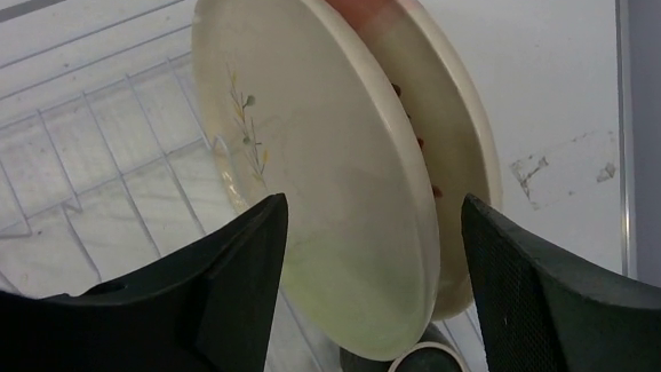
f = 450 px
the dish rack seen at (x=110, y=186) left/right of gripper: Left
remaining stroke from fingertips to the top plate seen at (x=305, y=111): 60mm
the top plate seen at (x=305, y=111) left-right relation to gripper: Left
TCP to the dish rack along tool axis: 93mm
